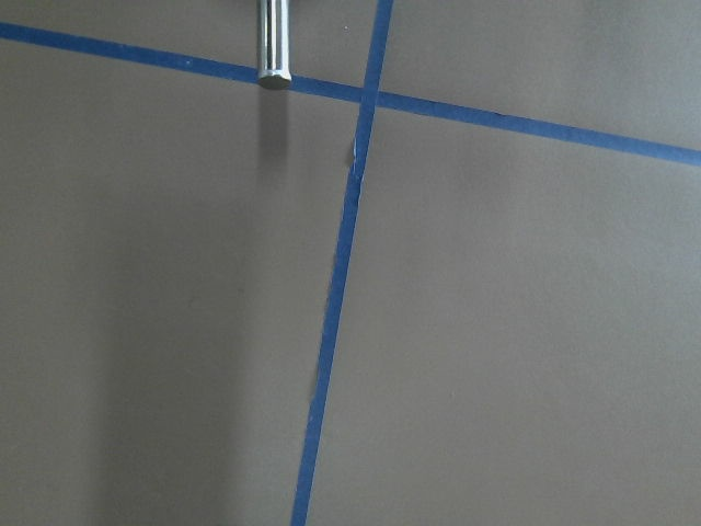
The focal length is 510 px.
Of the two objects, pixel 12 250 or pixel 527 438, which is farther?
pixel 527 438

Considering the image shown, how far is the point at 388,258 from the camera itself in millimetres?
341

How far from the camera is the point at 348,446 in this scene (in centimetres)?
34.4

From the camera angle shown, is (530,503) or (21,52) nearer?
(21,52)

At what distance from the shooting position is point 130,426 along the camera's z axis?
334 mm

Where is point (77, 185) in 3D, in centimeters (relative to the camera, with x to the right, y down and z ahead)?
(-17.7, -4.9, 32.6)

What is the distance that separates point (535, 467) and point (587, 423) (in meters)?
0.048

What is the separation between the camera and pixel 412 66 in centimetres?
33.7

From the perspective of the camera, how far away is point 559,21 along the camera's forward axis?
0.343m

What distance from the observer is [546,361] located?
0.351 metres

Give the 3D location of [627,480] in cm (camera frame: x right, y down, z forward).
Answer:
(19.5, 15.6, 35.8)

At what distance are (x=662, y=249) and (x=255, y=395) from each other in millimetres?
298

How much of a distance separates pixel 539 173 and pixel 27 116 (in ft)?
1.106

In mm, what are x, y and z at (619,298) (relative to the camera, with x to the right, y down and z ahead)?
(187, 26, 353)

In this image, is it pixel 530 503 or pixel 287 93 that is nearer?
pixel 287 93

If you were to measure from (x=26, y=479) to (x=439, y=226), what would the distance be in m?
0.320

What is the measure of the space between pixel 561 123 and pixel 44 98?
0.340 meters

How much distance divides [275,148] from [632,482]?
342 millimetres

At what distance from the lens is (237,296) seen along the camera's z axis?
1.101 ft

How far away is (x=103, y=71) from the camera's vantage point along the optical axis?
0.324 metres

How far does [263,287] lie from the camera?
33.7 cm
